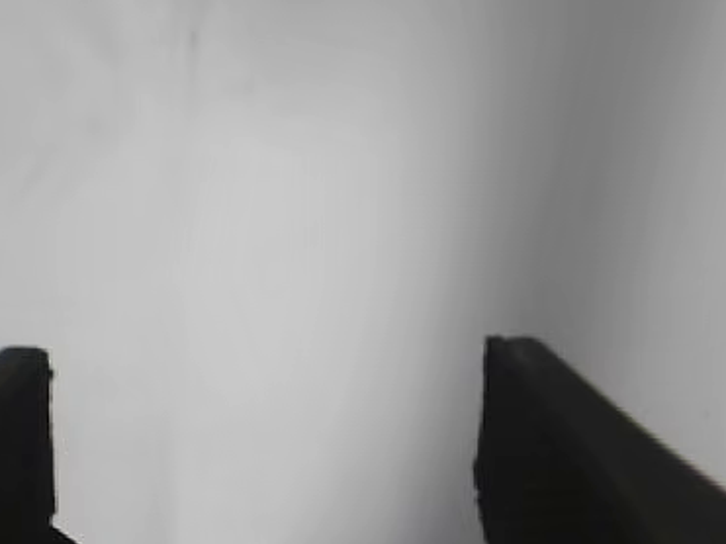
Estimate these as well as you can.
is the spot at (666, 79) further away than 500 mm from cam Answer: nope
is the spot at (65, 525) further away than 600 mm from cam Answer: nope
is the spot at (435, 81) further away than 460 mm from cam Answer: nope
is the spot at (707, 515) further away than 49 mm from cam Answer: yep
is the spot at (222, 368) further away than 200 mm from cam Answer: yep
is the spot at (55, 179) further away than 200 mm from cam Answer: yep
